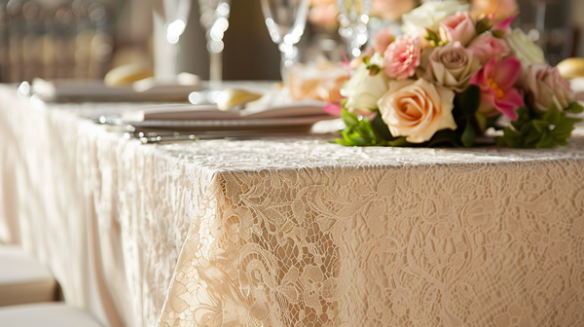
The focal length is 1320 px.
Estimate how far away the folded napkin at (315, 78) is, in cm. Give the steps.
Edge pixels: (288, 78), (349, 77)
Real span ≈ 8.4 cm
Apparent span = √((349 - 288)² + (78 - 77)²) = 61 px
Distance from the camera = focal length · real span / apparent span = 1320 · 8.4 / 61 = 181.8 cm
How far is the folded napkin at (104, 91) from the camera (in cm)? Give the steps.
Edge pixels: (31, 88), (200, 89)
Real span ≈ 26.9 cm
Apparent span = √((200 - 31)² + (89 - 88)²) = 169 px
Distance from the camera = focal length · real span / apparent span = 1320 · 26.9 / 169 = 210.1 cm
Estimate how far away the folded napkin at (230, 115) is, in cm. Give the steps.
Edge pixels: (122, 114), (323, 110)
Real span ≈ 23.8 cm
Apparent span = √((323 - 122)² + (114 - 110)²) = 201 px
Distance from the camera = focal length · real span / apparent span = 1320 · 23.8 / 201 = 156.3 cm
